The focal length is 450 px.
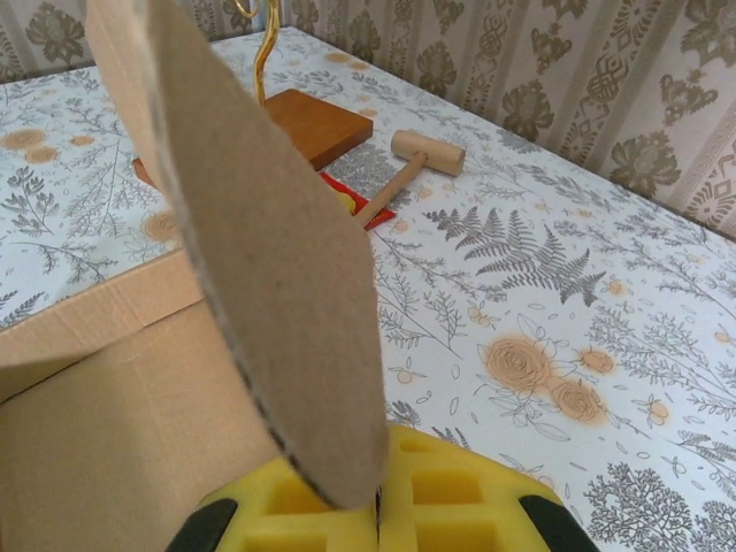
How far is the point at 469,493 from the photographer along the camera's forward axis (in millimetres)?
71

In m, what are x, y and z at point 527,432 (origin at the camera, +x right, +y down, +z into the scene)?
(0.092, 0.093, 0.264)

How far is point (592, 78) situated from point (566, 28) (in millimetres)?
58

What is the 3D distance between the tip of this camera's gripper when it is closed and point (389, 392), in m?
0.186

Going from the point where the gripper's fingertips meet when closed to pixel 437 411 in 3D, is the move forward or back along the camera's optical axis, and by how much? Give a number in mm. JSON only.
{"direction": "forward", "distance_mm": 176}

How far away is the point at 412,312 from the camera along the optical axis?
32.3 centimetres

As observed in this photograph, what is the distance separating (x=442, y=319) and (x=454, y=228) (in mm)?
106

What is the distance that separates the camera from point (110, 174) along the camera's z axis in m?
0.413

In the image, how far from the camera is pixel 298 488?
7.2cm

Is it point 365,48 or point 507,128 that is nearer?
point 507,128

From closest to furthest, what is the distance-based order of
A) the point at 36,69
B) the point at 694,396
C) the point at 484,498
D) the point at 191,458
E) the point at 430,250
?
the point at 484,498 → the point at 191,458 → the point at 694,396 → the point at 430,250 → the point at 36,69

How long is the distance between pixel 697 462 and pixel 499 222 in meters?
0.227

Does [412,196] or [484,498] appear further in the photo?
[412,196]

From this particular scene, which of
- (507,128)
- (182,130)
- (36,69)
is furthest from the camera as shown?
(36,69)

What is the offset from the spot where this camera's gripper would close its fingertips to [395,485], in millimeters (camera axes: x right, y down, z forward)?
(2, -4, -27)

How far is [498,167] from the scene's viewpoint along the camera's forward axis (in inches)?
18.50

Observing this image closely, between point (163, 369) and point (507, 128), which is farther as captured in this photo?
point (507, 128)

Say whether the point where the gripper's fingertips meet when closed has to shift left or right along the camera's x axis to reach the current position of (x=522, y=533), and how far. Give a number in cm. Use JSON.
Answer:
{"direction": "right", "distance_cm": 1.8}

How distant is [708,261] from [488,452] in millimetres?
288

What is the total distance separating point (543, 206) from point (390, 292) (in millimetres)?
193

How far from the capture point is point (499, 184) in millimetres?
449

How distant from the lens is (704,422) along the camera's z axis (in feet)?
0.910

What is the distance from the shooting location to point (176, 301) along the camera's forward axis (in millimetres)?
285

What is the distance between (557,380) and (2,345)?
12.67 inches

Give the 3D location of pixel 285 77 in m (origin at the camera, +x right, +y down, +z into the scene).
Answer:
(-0.113, -0.262, 0.591)

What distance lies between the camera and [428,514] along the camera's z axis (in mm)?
60

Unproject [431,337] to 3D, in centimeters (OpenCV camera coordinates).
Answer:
(4.1, 4.2, 30.8)
